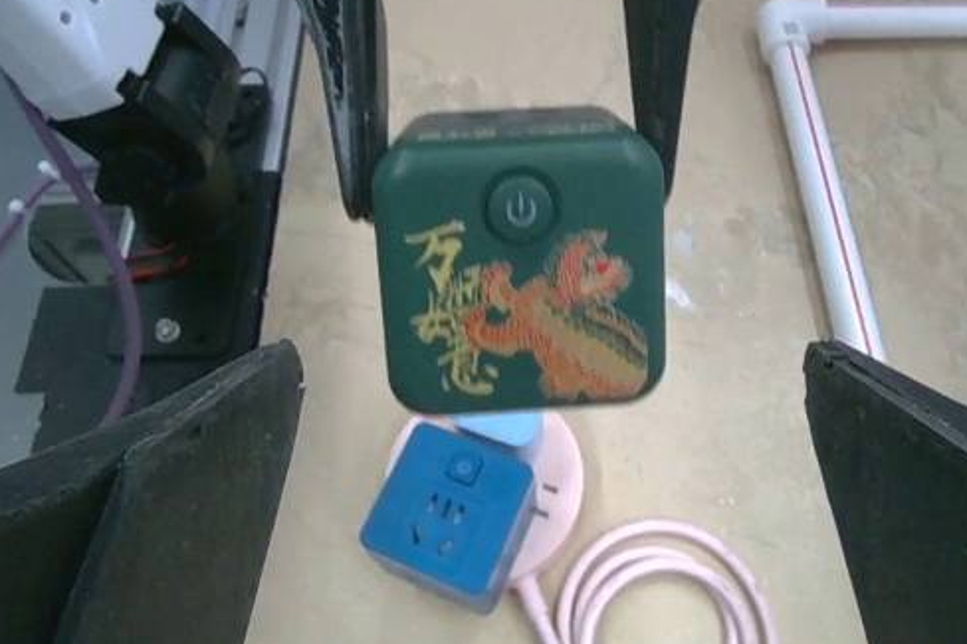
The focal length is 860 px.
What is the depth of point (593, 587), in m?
0.426
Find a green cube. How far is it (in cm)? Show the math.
Pixel: (516, 191)
Edges: (380, 266), (663, 254)
Size in pixels = sqrt((663 - 380)**2 + (266 - 254)**2) = 283 px
Physical size ~ 5.5 cm
Distance = focal length * physical size / size in pixels = 860 * 5.5 / 283 = 16.7 cm
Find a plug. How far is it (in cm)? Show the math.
Pixel: (446, 524)
Edges: (421, 585), (486, 445)
Size in pixels = sqrt((486 - 421)**2 + (585 - 445)**2) = 154 px
Physical size ~ 6.3 cm
Distance = focal length * physical size / size in pixels = 860 * 6.3 / 154 = 35.2 cm
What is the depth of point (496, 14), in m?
0.648
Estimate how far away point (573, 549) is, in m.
0.442
